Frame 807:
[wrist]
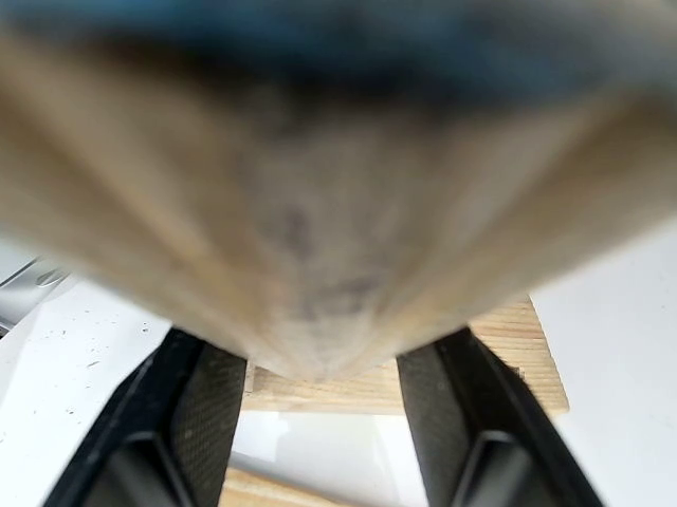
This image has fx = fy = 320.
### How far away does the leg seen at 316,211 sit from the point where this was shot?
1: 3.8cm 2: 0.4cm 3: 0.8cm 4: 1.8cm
1

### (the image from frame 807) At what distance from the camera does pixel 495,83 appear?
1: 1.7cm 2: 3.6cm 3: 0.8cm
2

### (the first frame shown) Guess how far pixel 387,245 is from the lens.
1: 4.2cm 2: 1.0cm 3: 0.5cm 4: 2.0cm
1

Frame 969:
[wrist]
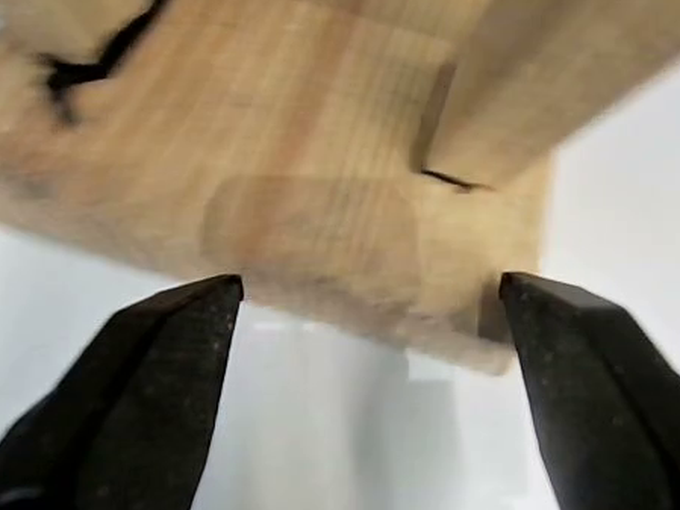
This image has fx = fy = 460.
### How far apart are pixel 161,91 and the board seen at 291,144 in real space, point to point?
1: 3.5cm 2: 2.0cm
1

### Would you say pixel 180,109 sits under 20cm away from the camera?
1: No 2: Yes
2

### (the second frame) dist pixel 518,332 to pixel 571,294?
1.5cm.

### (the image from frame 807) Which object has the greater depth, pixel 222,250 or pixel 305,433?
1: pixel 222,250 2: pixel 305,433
2

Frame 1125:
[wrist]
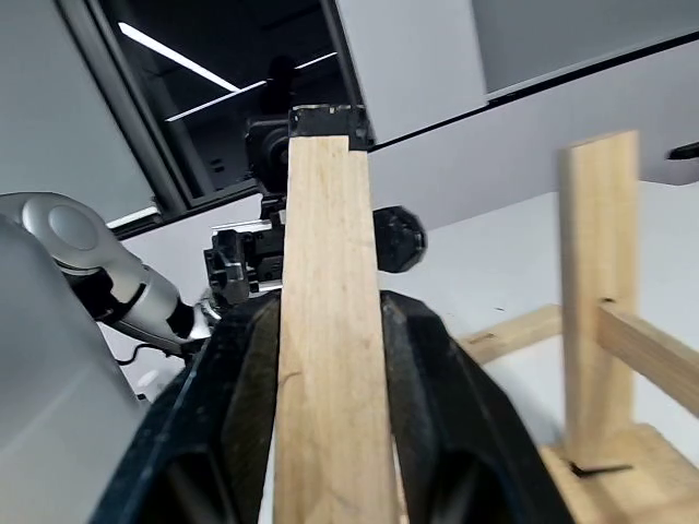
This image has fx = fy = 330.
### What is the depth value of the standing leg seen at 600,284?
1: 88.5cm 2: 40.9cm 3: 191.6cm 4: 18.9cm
4

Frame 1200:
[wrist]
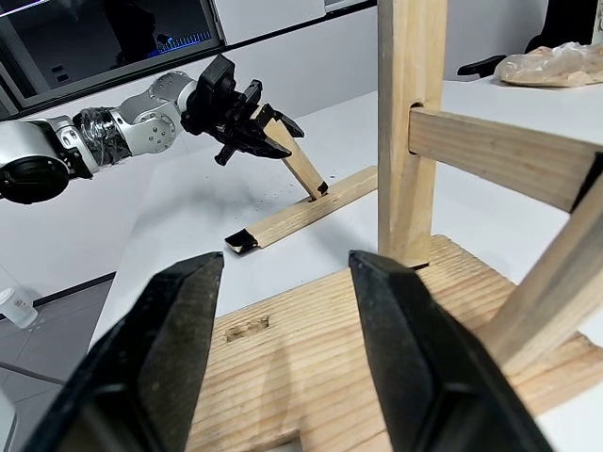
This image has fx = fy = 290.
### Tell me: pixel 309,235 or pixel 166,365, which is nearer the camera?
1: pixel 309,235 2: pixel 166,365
2

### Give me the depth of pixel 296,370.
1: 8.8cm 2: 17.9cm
2

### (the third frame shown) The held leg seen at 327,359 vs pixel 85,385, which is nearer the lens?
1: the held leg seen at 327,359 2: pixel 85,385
1

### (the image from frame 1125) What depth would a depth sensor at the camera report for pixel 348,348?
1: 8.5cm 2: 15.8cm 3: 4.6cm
1

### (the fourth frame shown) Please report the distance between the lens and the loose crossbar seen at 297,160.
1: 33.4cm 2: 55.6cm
1

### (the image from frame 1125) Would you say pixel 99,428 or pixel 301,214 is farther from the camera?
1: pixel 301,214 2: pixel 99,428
2

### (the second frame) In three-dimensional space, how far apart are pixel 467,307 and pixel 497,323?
0.8cm.

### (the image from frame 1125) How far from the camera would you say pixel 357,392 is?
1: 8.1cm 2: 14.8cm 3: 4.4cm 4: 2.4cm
1

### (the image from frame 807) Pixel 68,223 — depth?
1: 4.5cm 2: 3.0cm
1

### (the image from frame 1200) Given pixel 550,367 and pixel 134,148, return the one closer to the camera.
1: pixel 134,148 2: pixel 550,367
2

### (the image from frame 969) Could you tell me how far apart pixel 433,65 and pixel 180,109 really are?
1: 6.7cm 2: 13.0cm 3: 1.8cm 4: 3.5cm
1

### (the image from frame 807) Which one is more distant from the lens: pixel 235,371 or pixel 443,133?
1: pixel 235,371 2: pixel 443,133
1

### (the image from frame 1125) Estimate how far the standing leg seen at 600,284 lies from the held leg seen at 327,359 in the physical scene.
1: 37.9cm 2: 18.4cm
2

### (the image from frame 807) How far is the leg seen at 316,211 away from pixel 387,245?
1.0cm.

